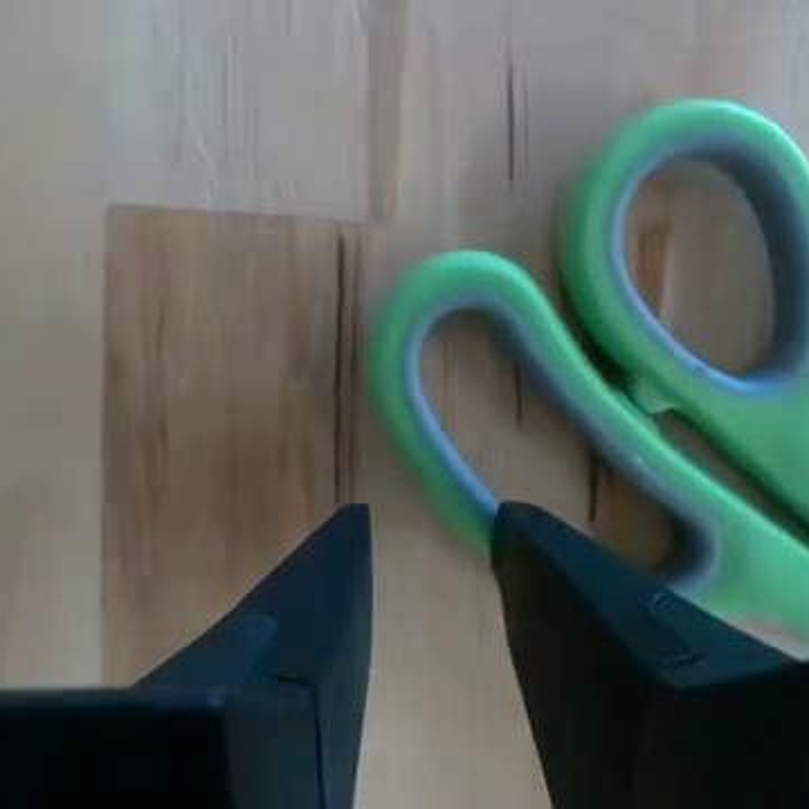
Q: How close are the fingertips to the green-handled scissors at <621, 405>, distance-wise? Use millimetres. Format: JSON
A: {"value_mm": 33}
